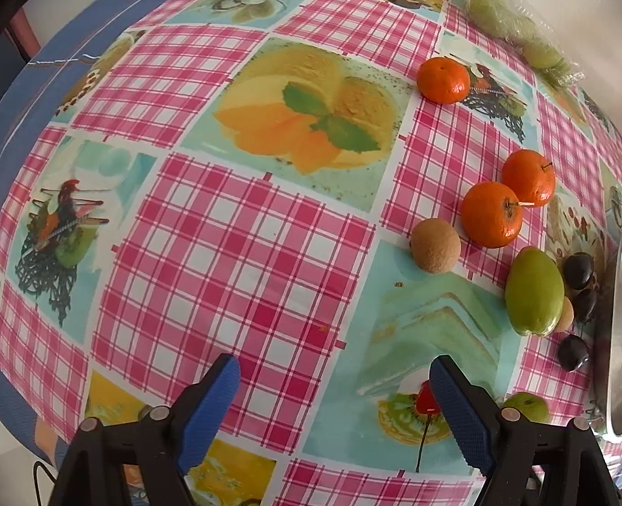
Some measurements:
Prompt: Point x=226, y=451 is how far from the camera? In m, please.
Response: Point x=226, y=451 sits about 0.106 m away.

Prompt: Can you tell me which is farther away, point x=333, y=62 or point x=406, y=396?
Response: Point x=333, y=62 lies farther out.

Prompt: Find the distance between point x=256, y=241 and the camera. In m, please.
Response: Around 0.131 m.

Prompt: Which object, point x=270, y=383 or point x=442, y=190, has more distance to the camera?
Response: Point x=442, y=190 lies farther out.

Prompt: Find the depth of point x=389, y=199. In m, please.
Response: The depth is 0.142 m.

